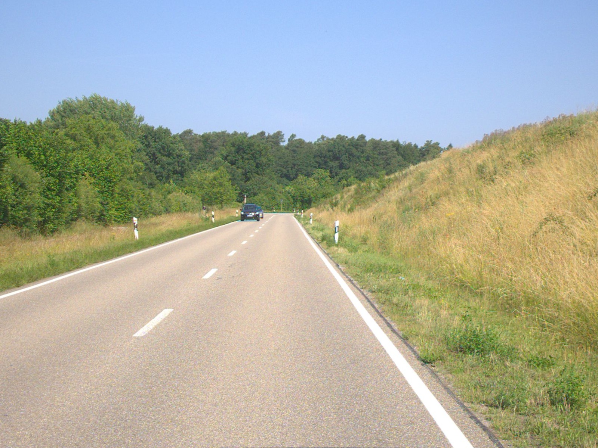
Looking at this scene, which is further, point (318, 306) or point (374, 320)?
point (318, 306)

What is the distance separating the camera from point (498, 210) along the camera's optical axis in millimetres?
32819

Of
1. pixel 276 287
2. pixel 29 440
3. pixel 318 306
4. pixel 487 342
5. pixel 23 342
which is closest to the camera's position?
pixel 29 440

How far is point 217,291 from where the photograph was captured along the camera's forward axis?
22.4m

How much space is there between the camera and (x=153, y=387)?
10.6m

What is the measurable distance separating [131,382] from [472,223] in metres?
22.9

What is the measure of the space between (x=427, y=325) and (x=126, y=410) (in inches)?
279

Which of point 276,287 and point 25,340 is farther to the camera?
point 276,287

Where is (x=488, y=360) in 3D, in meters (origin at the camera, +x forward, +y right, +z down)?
(12.48, 1.85, 1.32)

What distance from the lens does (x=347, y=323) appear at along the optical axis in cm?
1654

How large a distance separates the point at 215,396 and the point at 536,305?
8.89m

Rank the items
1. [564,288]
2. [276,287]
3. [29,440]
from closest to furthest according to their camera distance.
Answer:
[29,440], [564,288], [276,287]

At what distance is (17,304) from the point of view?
19145 millimetres

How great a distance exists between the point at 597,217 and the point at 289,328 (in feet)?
23.5

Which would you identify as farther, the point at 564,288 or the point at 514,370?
the point at 564,288

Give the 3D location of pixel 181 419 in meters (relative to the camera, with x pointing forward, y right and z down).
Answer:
(8.97, -0.82, 1.36)

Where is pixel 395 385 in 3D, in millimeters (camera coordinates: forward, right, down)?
(10793, 818, 1358)

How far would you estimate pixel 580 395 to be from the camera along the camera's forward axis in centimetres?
981

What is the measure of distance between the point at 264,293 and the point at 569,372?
10.5 m

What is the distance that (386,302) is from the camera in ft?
65.8

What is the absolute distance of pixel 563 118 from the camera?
52.4m

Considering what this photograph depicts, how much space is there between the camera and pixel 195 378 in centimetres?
1114

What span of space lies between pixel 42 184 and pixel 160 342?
4978cm
